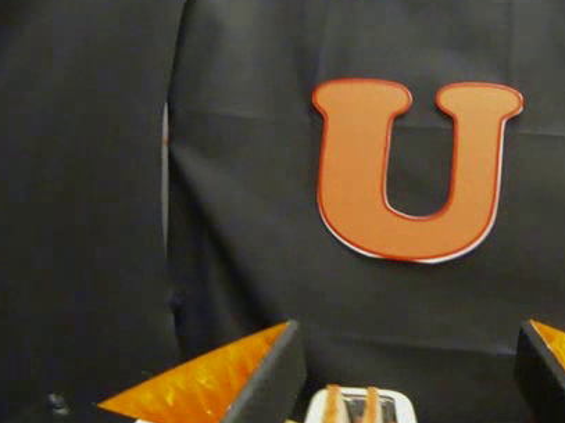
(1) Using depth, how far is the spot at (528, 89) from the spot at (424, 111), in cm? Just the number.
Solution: 16.5
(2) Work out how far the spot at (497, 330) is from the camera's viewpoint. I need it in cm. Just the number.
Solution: 57.3
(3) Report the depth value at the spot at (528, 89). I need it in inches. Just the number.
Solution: 21.5
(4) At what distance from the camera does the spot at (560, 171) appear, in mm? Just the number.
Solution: 529
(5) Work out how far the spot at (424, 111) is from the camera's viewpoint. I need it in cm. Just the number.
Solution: 62.6
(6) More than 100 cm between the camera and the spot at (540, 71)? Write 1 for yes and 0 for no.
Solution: 0
